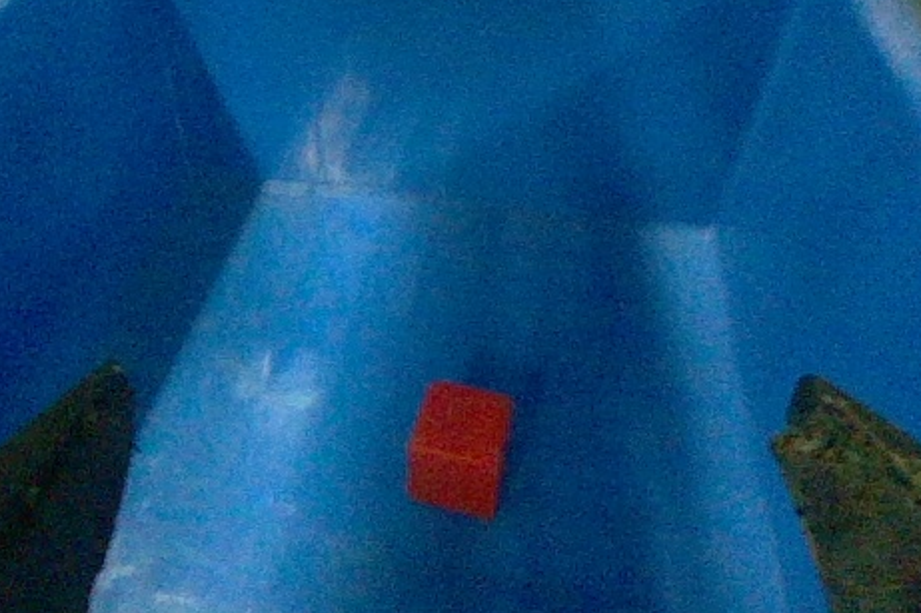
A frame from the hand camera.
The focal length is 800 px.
Prompt: does the gripper need to shift right to line up with the block
[A] No
[B] Yes
Response: B

Prompt: How far forward, along the gripper's axis, is the block from the tips of the jaws?
[A] 13.9 cm
[B] 7.7 cm
[C] 25.0 cm
[D] 4.3 cm
Response: A

